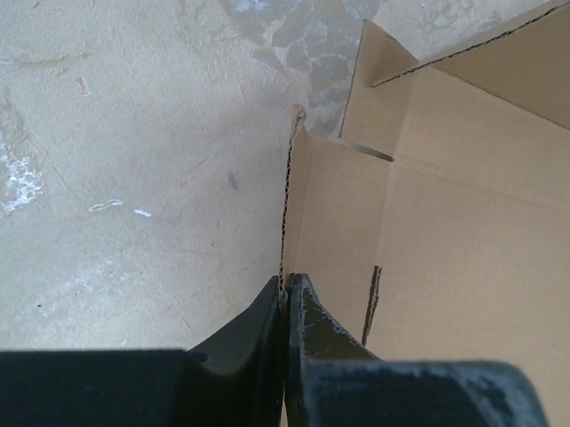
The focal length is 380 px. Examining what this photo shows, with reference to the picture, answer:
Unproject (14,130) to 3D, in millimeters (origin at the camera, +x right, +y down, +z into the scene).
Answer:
(-137, -42, 203)

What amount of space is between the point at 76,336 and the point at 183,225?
81 mm

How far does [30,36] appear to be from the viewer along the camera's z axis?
0.204 metres

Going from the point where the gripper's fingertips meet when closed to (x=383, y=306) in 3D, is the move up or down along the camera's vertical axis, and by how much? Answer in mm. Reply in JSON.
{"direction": "down", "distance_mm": 32}

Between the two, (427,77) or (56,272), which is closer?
(56,272)

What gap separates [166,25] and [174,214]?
107mm

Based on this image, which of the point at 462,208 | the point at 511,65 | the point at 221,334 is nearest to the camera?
the point at 221,334

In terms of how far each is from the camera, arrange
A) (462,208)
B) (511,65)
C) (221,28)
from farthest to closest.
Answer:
(462,208)
(221,28)
(511,65)

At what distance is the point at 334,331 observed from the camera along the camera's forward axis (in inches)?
3.70

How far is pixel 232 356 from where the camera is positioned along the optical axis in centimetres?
7.7

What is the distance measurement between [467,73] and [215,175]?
0.538 ft

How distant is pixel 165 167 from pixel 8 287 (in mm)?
99

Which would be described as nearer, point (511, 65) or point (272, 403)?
point (272, 403)

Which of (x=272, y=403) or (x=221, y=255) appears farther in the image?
(x=221, y=255)

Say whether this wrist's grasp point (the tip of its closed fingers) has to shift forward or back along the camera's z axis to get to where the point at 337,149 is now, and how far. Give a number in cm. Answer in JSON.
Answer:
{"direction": "forward", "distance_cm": 6.8}

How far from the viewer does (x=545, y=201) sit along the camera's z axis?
27.3cm

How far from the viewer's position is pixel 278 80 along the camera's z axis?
0.236 meters

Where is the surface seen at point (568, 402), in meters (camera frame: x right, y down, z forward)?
(0.233, 0.156, 0.294)

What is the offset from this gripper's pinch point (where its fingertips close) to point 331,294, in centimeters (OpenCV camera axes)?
(2.5, 2.1, 7.3)

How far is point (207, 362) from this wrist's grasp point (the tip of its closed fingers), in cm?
7.8

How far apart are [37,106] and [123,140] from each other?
0.141 feet

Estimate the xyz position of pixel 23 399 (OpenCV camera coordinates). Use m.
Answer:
(-0.021, 0.015, 0.032)

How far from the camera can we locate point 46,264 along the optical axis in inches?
8.16

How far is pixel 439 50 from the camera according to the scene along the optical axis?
26.5 cm

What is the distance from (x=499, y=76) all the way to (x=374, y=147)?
87mm

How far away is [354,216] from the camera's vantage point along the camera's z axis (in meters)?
0.223

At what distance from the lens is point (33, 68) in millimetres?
205
